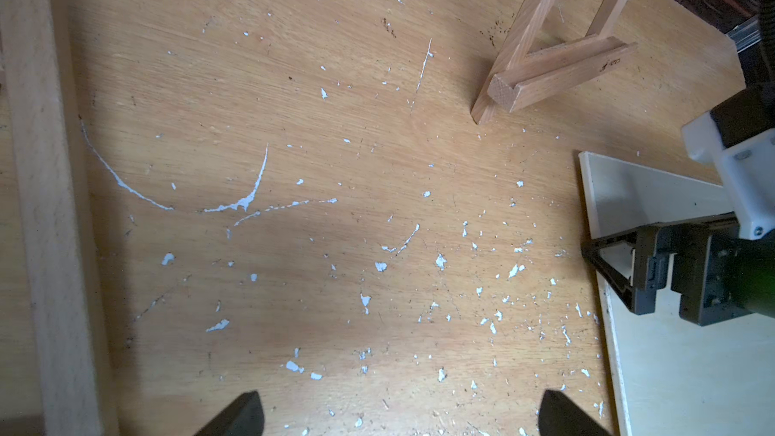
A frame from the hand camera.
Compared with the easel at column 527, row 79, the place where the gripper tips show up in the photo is lower.
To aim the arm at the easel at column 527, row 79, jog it 11 cm right and 9 cm up.
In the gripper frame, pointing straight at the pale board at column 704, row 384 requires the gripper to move down.
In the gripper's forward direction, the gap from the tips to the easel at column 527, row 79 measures 20 cm.
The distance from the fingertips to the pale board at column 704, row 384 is 41 cm.
